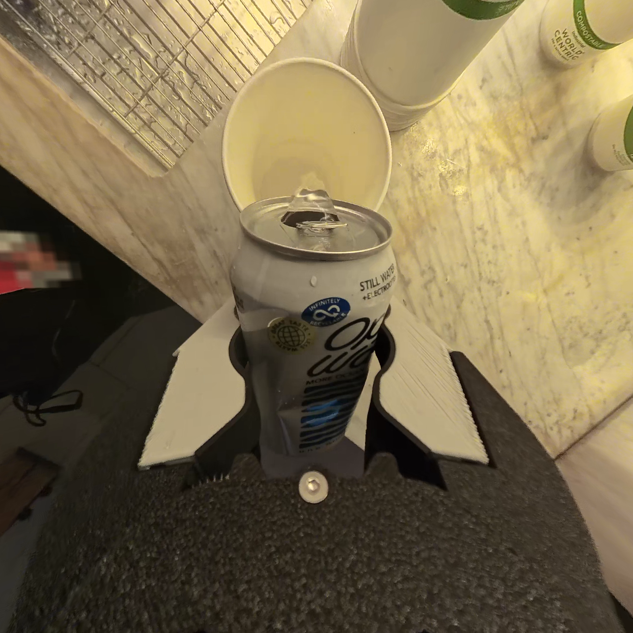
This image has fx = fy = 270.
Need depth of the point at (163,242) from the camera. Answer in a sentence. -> The distance from the camera to the point at (163,242) is 9.4 inches.
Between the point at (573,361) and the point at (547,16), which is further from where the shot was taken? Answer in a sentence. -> Between the point at (547,16) and the point at (573,361), the one lying at greater depth is the point at (573,361).
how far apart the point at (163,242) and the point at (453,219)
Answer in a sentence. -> The estimated distance from the point at (453,219) to the point at (163,242) is 11.0 inches.
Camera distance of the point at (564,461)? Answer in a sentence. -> In this image, the depth of the point at (564,461) is roughly 14.7 inches.
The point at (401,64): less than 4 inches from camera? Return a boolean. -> False
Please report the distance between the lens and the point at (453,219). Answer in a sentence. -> The z-distance from the camera to the point at (453,219) is 10.6 inches.
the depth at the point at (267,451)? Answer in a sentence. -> The point at (267,451) lies at roughly 5.3 inches from the camera.
